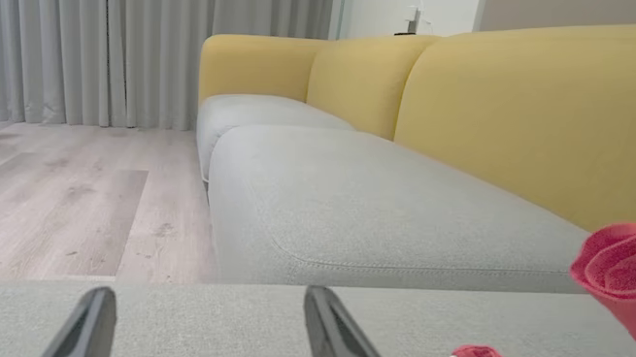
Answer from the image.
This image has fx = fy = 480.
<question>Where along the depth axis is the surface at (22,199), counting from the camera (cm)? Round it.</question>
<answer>164 centimetres.</answer>
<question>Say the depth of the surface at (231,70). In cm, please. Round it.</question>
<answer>282 centimetres.</answer>
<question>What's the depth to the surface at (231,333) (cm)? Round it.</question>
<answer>33 centimetres.</answer>
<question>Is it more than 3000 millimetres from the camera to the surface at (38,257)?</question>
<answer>No.</answer>
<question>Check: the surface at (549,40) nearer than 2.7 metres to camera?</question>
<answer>Yes.</answer>
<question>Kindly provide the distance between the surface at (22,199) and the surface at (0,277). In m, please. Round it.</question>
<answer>0.70 metres.</answer>
